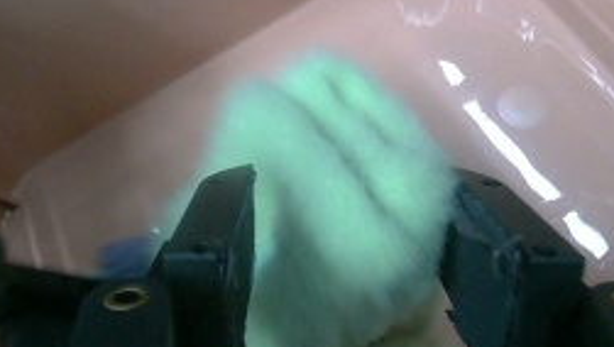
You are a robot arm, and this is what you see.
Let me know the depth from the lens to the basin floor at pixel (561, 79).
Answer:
183mm
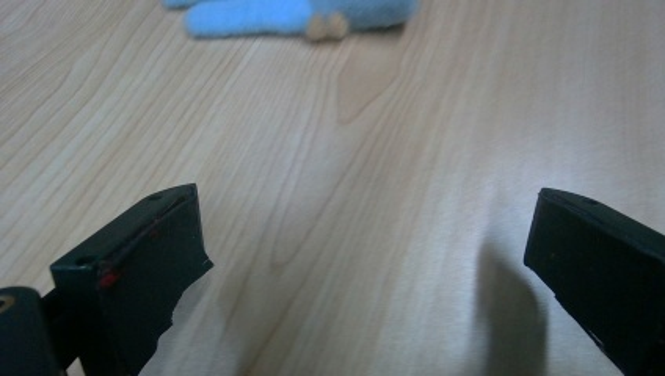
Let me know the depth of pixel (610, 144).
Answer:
118mm
